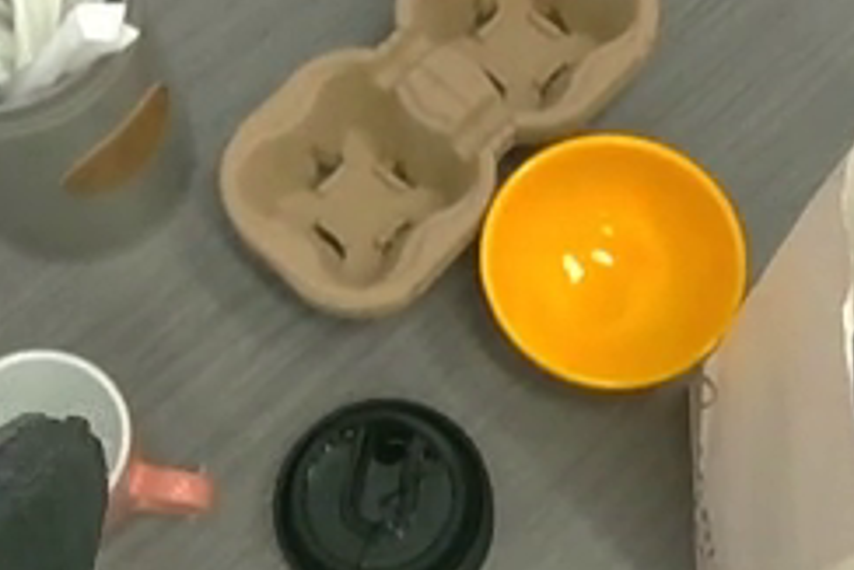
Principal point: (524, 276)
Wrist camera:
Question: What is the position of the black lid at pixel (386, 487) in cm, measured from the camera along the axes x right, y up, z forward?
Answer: -5.6, -8.6, 55.7

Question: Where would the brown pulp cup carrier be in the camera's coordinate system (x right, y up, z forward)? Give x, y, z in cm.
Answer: -7.4, 4.7, 62.8

